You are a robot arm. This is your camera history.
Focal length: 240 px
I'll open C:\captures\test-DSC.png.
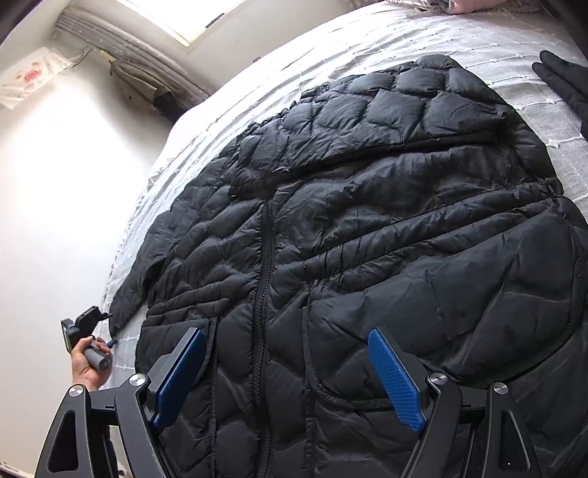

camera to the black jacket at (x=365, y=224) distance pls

192 mm.

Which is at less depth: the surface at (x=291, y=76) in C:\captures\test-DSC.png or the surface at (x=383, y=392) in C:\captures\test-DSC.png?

The surface at (x=383, y=392) in C:\captures\test-DSC.png.

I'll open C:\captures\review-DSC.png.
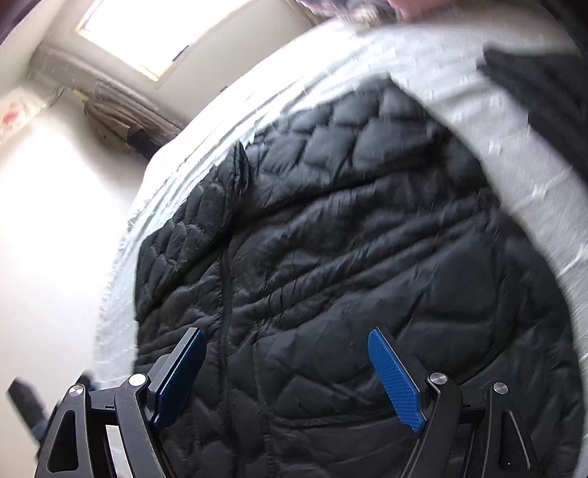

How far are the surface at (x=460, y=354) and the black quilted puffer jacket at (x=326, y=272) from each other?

127 mm.

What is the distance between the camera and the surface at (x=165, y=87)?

1842 mm.

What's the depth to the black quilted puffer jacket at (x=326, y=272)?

201 mm.

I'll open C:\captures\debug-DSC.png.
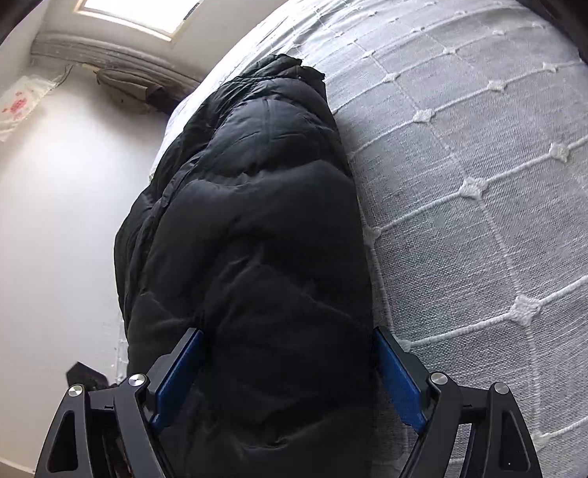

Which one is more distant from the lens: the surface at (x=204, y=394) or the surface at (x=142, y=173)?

The surface at (x=142, y=173).

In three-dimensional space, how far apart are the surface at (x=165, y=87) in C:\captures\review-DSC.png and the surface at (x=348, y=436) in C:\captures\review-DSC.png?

2762 mm.

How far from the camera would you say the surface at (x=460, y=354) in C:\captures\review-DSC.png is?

97 mm.

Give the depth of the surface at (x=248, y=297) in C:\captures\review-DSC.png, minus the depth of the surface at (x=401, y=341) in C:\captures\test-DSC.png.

125 mm.

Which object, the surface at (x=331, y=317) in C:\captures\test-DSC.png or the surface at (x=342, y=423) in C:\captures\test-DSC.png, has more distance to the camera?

The surface at (x=331, y=317) in C:\captures\test-DSC.png.

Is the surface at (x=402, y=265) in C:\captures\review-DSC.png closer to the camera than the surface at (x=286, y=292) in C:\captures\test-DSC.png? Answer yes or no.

Yes.

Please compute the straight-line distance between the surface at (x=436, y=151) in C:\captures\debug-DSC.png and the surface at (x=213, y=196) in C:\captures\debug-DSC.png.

141 mm.

